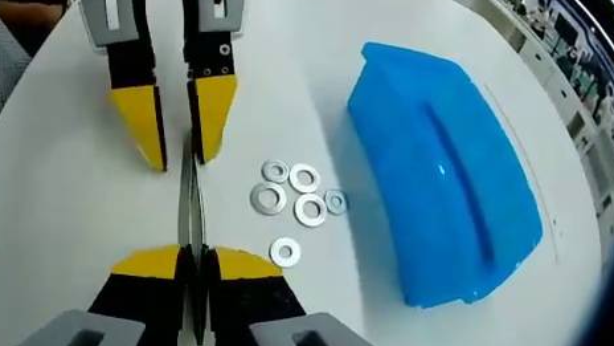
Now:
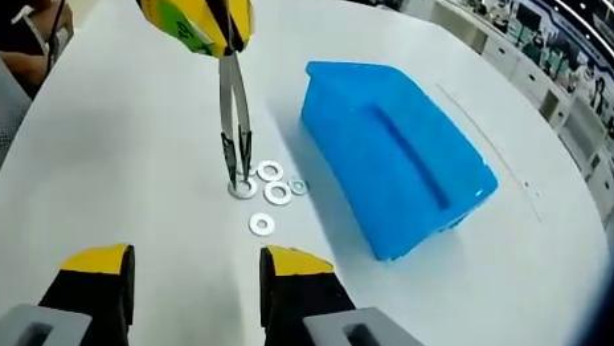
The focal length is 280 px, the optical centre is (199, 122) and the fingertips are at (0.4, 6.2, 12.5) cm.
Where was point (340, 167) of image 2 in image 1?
[385, 179]
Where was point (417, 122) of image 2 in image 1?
[471, 133]
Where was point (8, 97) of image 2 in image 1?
[3, 58]
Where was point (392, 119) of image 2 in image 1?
[445, 126]
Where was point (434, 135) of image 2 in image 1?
[487, 151]
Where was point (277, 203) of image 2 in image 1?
[308, 224]
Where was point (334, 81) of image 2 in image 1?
[390, 70]
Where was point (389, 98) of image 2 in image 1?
[446, 99]
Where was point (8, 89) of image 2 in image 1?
[3, 49]
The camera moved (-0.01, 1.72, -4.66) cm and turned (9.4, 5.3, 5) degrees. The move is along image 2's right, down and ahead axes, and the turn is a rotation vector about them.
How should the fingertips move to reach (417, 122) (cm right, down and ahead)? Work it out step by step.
Match in image 1: (471, 133)
Lens distortion: too large to triangulate
Depth by eye ≈ 20.7 cm
Right of the camera ≈ 20.7 cm
Down from the camera ≈ 0.1 cm
Offset = (right, down, depth) - fingertips = (20.7, 0.1, 20.7) - (0.4, 6.2, 12.5) = (20.3, -6.1, 8.2) cm
Is that point where the fingertips would close? no
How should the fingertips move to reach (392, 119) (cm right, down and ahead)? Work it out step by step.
Match in image 1: (445, 126)
Lens distortion: too large to triangulate
Depth by eye ≈ 24.0 cm
Right of the camera ≈ 19.9 cm
Down from the camera ≈ -0.2 cm
Offset = (right, down, depth) - fingertips = (19.9, -0.2, 24.0) - (0.4, 6.2, 12.5) = (19.5, -6.4, 11.5) cm
Is that point where the fingertips would close? no
